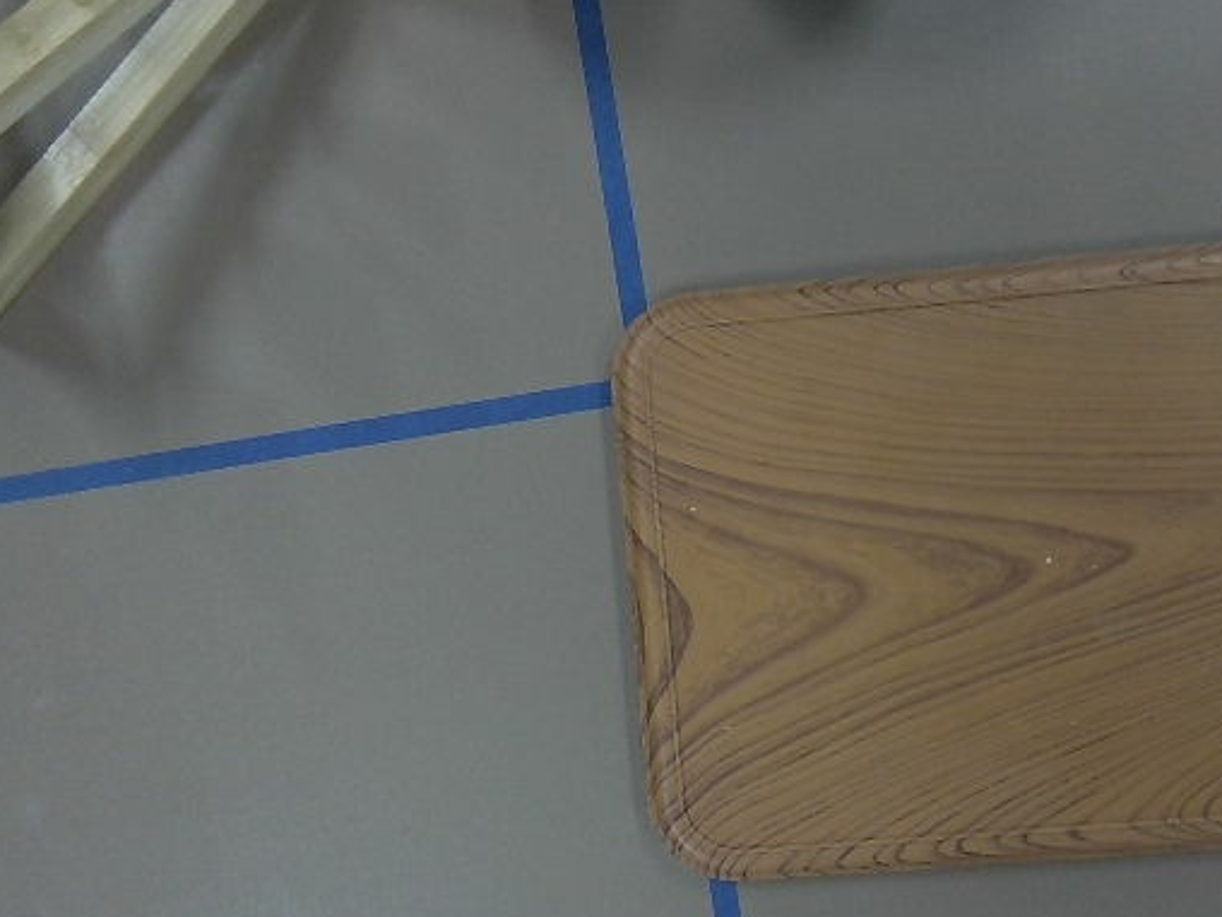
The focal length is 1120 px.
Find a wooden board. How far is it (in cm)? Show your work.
Position in the image: (1047, 561)
Edge pixels: (1024, 265), (1066, 855)
Apparent size = sqrt((1066 - 1024)^2 + (855 - 265)^2) = 591 px
Physical size ≈ 21.2 cm
Distance = focal length * physical size / apparent size = 1120 * 21.2 / 591 = 40.2 cm
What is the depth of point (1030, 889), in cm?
41.1
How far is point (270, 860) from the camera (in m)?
0.426
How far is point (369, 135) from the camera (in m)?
0.428
